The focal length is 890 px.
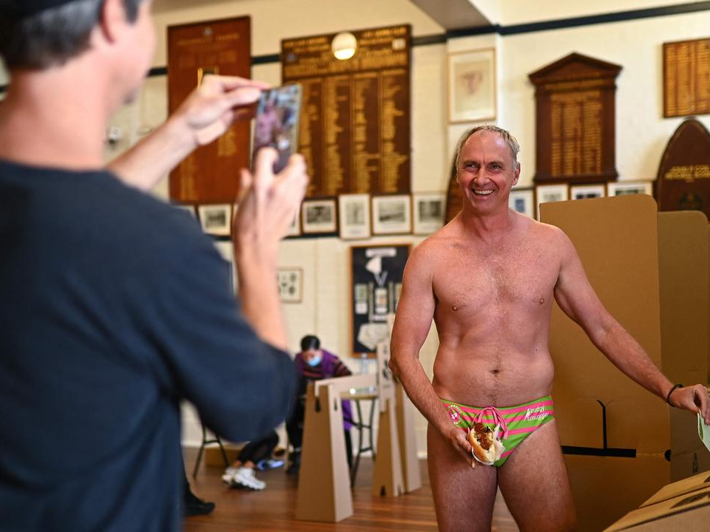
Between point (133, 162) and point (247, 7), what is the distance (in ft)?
27.4

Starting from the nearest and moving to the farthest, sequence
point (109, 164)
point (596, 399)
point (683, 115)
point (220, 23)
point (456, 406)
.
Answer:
point (109, 164)
point (456, 406)
point (596, 399)
point (683, 115)
point (220, 23)

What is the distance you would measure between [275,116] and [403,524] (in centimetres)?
501

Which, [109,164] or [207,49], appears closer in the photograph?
[109,164]

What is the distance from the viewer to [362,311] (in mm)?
8781

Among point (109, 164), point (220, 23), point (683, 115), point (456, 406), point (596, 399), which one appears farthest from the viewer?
point (220, 23)

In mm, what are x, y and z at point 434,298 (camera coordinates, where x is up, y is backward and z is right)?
(-114, -3097, 275)

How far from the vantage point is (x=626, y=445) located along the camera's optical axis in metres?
3.42

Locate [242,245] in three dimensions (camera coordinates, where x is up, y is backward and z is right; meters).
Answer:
(0.03, -1.10, -0.14)

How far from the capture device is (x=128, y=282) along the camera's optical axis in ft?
3.04

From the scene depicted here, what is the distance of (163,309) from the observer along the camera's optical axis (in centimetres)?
94

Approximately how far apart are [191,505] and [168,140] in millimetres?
5271

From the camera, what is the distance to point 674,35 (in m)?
7.59

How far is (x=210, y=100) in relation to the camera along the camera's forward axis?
52.6 inches

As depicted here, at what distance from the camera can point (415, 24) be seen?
8545mm

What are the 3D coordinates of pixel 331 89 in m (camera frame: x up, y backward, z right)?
(1.75, -8.87, -0.23)

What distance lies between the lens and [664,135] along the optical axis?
759 centimetres

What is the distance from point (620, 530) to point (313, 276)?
22.6ft

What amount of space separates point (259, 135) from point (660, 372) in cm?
209

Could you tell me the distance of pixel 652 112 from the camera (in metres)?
7.65

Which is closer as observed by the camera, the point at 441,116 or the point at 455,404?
the point at 455,404

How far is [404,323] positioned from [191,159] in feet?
22.6

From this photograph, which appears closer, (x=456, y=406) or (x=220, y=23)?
(x=456, y=406)
